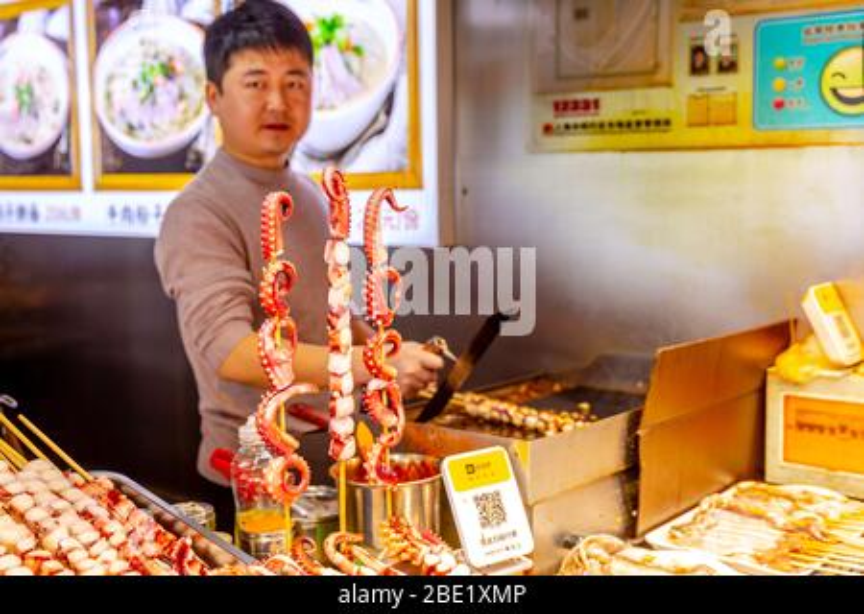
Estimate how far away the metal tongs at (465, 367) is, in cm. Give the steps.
Edges: (502, 313), (421, 422)
Physical size ≈ 23.6 cm
Apparent size = √((502 - 421)² + (422 - 313)²) = 136 px
Focal length ≈ 960 px
Depth = focal length × physical size / apparent size = 960 × 23.6 / 136 = 166.6 cm
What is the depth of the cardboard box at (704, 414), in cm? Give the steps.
Edges: (789, 322), (637, 534)
Physical size ≈ 47.5 cm
Apparent size = √((789 - 637)² + (534 - 322)²) = 261 px
Depth = focal length × physical size / apparent size = 960 × 47.5 / 261 = 174.7 cm
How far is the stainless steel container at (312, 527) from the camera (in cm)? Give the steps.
Edges: (318, 485), (320, 560)
Physical size ≈ 11.1 cm
Apparent size = √((320 - 318)² + (560 - 485)²) = 75 px
Depth = focal length × physical size / apparent size = 960 × 11.1 / 75 = 142.1 cm
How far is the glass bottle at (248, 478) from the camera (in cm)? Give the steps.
Edges: (248, 417), (268, 557)
Physical size ≈ 20.5 cm
Apparent size = √((268 - 248)² + (557 - 417)²) = 141 px
Depth = focal length × physical size / apparent size = 960 × 20.5 / 141 = 139.6 cm
